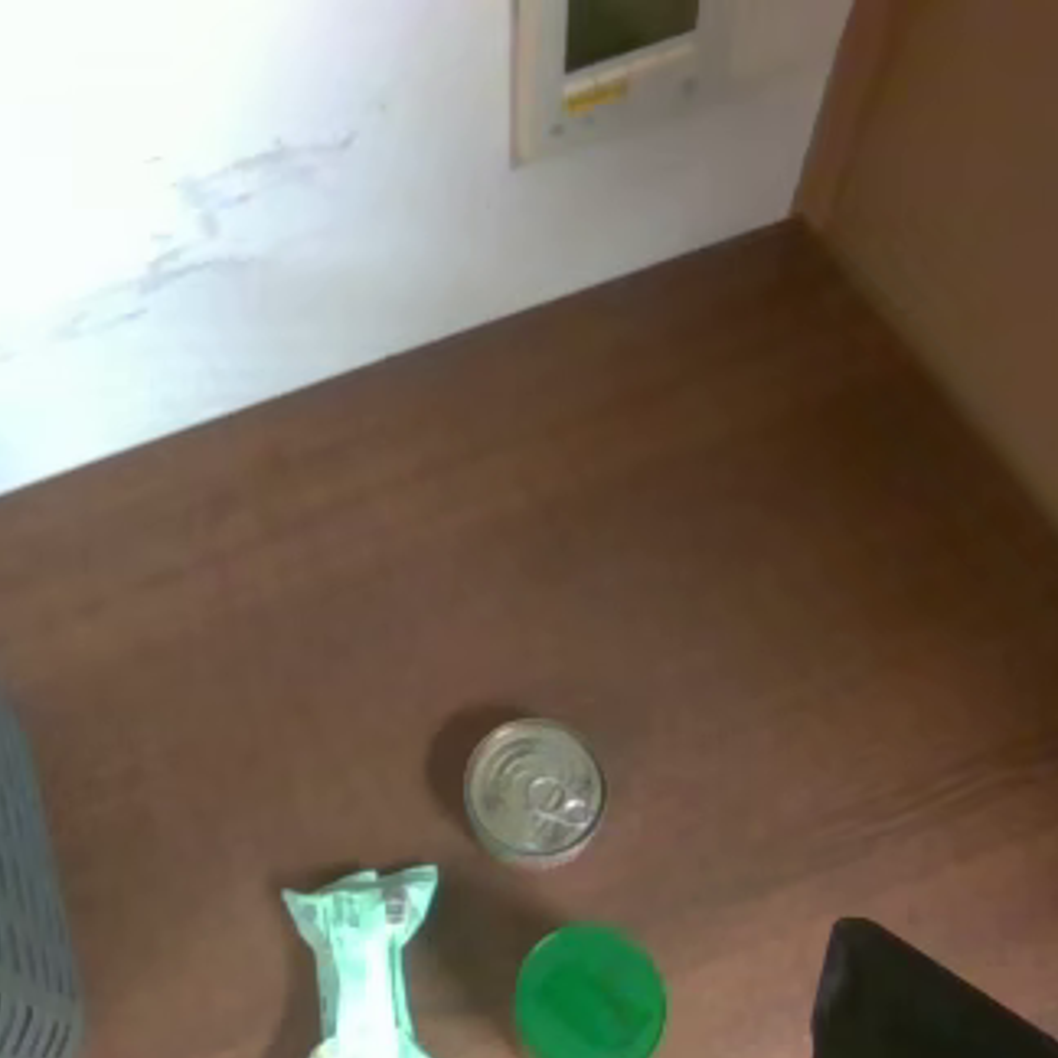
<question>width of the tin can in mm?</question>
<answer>72</answer>
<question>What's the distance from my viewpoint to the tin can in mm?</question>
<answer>562</answer>
